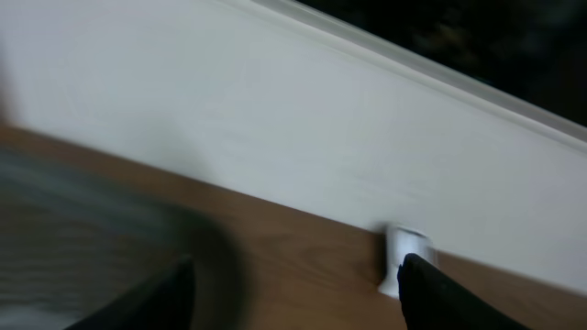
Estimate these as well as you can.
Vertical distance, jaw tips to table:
41.9cm
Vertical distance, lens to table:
50.3cm
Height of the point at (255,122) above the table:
19.0cm
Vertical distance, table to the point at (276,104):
23.8cm
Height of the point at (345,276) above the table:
0.0cm
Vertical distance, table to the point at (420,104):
33.1cm
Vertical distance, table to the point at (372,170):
18.0cm
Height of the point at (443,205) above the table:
15.6cm
